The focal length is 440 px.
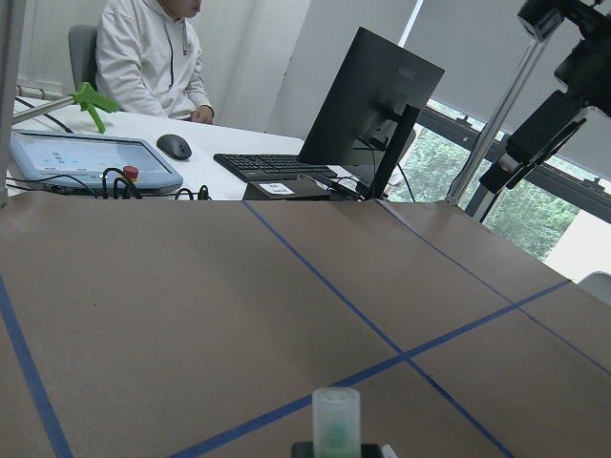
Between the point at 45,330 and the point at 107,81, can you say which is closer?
the point at 45,330

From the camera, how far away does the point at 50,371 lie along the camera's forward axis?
364 mm

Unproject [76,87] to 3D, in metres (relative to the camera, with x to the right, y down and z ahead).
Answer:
(-0.856, -0.538, 1.656)

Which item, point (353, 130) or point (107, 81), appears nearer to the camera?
point (353, 130)

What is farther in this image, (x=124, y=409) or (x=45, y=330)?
(x=45, y=330)

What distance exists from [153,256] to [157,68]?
136.7 centimetres

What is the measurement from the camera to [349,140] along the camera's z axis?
1.119 meters

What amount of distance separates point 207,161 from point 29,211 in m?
0.679

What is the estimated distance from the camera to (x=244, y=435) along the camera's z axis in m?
0.382

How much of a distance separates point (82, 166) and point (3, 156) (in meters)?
0.369

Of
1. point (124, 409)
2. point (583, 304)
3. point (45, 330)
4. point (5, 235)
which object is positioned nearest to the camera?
point (124, 409)

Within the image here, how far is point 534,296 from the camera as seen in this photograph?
0.941 m

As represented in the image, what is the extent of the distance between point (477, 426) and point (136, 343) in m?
0.386

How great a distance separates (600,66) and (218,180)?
865mm

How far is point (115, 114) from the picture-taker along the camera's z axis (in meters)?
1.249

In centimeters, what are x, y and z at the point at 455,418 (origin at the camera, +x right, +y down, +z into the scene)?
(17.2, 21.5, 50.6)

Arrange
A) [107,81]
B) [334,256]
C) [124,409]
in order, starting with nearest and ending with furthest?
[124,409]
[334,256]
[107,81]

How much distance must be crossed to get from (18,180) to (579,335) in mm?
1063

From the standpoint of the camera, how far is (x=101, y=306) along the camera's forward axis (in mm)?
448

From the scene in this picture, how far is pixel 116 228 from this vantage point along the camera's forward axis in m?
0.578

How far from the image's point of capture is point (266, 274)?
2.031 ft

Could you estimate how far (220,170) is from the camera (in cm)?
117.1

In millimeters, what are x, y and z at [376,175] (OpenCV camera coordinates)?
(194, -152, 1208)
